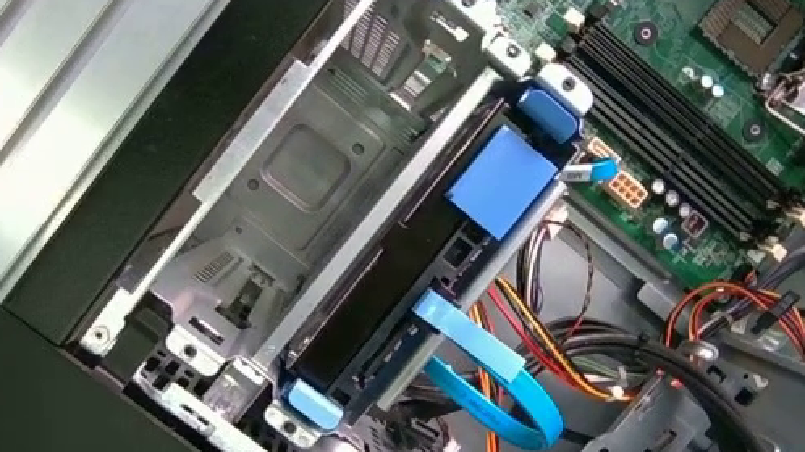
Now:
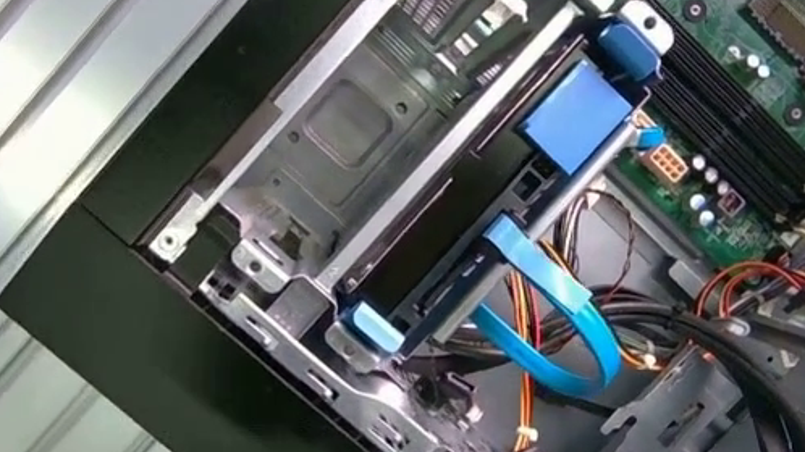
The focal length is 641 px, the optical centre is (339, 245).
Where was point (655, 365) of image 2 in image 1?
[624, 396]
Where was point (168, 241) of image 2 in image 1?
[98, 335]
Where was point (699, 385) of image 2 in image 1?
[669, 412]
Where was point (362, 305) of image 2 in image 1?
[299, 383]
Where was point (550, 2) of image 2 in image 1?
[472, 63]
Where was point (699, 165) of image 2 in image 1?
[658, 189]
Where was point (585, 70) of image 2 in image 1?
[507, 135]
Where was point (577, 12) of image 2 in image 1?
[496, 76]
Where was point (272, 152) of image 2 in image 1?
[230, 202]
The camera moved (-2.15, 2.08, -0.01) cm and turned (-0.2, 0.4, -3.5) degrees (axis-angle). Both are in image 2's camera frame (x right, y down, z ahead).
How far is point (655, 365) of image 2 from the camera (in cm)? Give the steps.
Match in image 1: (624, 396)
Lens distortion: small
Without the rotation = (624, 396) rotated by (0.2, -0.4, 3.5) degrees = (609, 410)
Parallax in x = 609 - 655 = -46 px
Pixels from centre = 609 - 339 = 270 px
Depth = (focal length * move right - pixels from centre * move ahead) / parallax = (641 * (-2.15) - 270 * (-0.01)) / (-46) = (-1378.15 - (-2.7)) / (-46) = -1375.45 / (-46) = 29.9 cm
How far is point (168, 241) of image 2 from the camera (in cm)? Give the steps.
Match in image 1: (98, 335)
Lens distortion: small
Without the rotation = (98, 335) rotated by (0.2, -0.4, 3.5) degrees = (88, 318)
Parallax in x = 88 - 168 = -80 px
Pixels from centre = 88 - 339 = -251 px
Depth = (focal length * move right - pixels from centre * move ahead) / parallax = (641 * (-2.15) - (-251) * (-0.01)) / (-80) = (-1378.15 - 2.51) / (-80) = -1380.66 / (-80) = 17.3 cm
